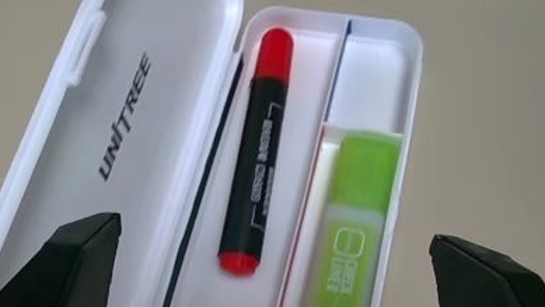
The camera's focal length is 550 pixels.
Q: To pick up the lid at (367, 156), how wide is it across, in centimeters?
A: Roughly 2.5 cm.
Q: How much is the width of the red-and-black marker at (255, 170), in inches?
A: I'd put it at 0.6 in.
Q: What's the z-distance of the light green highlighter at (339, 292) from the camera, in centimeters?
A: About 22.2 cm from the camera.
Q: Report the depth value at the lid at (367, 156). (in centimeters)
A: It's 24.1 cm away.
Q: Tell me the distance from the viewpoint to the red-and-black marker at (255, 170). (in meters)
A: Close to 0.244 m.
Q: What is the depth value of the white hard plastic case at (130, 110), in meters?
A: Estimated at 0.215 m.
